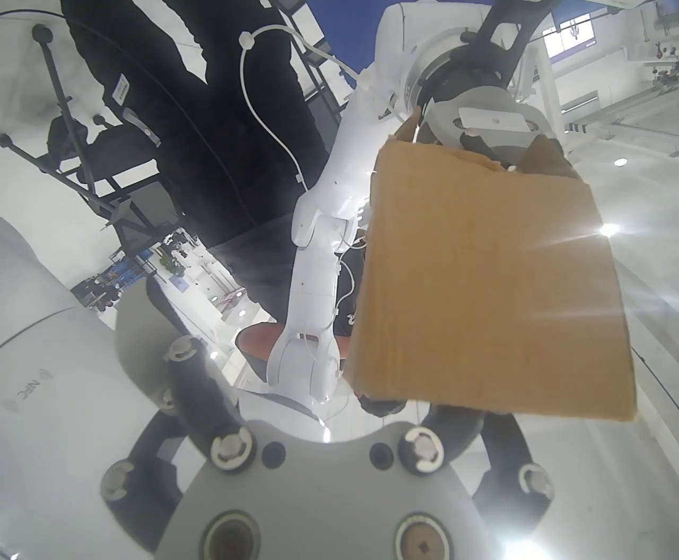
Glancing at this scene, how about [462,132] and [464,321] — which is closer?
[464,321]

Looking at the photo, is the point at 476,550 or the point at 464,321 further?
the point at 464,321

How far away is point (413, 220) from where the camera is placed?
0.08 m

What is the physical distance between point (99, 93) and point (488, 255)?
1985 mm

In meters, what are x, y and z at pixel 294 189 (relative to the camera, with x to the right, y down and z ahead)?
(-0.091, -0.238, 0.661)

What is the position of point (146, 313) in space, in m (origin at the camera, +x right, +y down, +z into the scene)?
(-0.057, 0.010, 0.077)

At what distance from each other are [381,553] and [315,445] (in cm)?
2.3

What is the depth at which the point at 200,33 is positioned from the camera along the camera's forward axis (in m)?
0.56

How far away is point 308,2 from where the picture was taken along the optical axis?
1.236 ft

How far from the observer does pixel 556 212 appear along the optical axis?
80mm

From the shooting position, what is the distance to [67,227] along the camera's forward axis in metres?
2.61

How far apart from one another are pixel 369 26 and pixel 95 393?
0.61 metres

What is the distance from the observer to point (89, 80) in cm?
111.0

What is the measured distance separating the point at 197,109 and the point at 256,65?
17.4 cm

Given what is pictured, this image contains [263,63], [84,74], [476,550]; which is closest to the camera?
[476,550]

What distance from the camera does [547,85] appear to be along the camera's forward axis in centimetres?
422.3

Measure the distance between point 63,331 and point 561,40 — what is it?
7346mm

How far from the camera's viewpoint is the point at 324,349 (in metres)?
0.46

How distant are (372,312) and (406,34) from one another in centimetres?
24.1

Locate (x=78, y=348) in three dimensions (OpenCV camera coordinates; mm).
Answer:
(-241, 65, 229)

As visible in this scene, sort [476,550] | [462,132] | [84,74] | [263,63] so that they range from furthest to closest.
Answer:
[84,74]
[263,63]
[462,132]
[476,550]

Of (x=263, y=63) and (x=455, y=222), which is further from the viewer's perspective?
(x=263, y=63)

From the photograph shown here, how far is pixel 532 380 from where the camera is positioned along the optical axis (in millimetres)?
62
